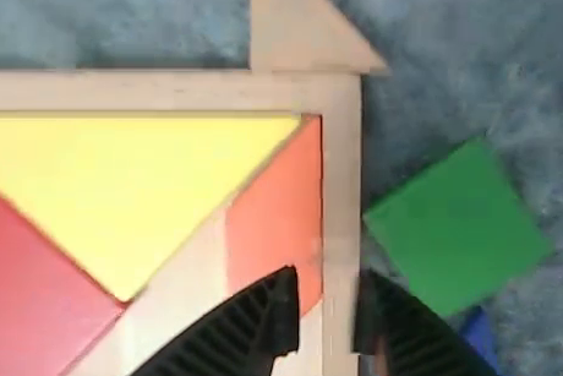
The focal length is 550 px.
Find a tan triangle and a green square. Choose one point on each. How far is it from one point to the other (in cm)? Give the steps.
Tan triangle: at (295, 26), depth ≈ 14.2 cm
Green square: at (454, 225), depth ≈ 14.3 cm
Difference across the image ≈ 6.5 cm
Depth difference = 14.3 − 14.2 = 0.1 cm
Straight-line distance = √(difference across the image² + depth difference²) = √(6.5² + 0.1²) = 6.5 cm
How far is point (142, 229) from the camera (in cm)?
14.8
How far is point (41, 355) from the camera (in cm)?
15.4
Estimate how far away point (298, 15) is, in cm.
14.2
